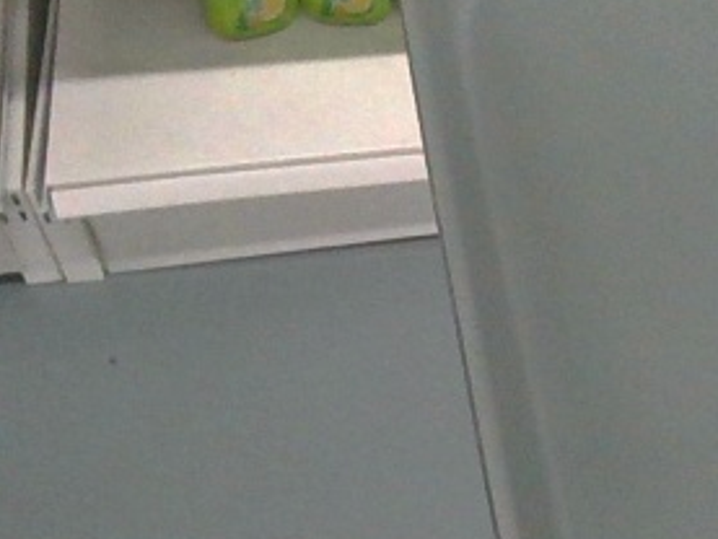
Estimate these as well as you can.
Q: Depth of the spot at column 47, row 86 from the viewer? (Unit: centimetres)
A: The camera is 112.3 cm from the spot at column 47, row 86.
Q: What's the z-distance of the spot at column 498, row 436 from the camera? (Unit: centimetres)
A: Approximately 10.2 cm.
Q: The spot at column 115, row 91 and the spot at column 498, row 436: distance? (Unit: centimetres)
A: 106.2 cm or so.
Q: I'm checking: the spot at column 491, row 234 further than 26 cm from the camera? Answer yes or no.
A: no
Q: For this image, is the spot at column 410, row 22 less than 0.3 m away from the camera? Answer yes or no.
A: yes
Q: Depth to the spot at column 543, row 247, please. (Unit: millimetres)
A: It's roughly 128 mm from the lens.
